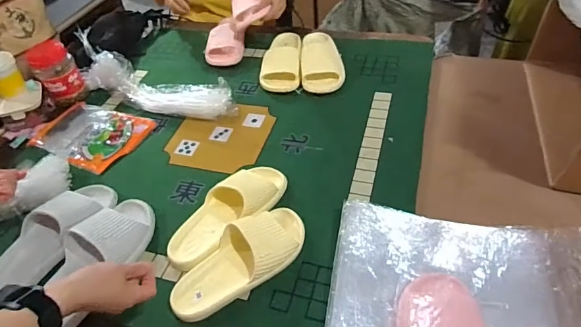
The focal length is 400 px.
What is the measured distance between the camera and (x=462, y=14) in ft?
3.864

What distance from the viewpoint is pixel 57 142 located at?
87.8 centimetres

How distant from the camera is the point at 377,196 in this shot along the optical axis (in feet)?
2.340

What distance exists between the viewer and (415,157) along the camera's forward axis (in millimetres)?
764

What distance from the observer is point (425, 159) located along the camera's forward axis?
0.762 meters

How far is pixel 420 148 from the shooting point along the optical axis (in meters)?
0.778

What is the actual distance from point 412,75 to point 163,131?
579 mm

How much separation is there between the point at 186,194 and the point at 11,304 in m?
0.378

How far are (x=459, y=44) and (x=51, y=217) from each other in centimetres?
111.4

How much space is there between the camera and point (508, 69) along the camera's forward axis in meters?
0.908

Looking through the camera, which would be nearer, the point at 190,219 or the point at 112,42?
the point at 190,219

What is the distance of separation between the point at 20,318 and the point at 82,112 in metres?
0.666

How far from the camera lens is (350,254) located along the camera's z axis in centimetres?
61.3

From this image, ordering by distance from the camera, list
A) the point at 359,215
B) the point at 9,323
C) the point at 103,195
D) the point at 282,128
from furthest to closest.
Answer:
1. the point at 282,128
2. the point at 103,195
3. the point at 359,215
4. the point at 9,323

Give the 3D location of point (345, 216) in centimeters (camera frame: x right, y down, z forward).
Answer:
(9.0, 8.7, 65.1)

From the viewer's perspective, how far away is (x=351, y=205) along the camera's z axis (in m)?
0.662

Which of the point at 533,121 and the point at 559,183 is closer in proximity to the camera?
the point at 559,183

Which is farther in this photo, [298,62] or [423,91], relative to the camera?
[298,62]

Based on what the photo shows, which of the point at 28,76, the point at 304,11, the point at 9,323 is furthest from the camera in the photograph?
the point at 304,11

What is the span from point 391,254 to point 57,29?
1013 mm

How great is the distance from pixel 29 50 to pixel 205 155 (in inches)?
20.51

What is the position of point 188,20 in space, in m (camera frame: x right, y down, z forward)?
(-0.329, -0.461, 1.289)

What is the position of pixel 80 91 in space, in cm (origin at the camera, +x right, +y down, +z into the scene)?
(-51.5, -17.6, 97.9)
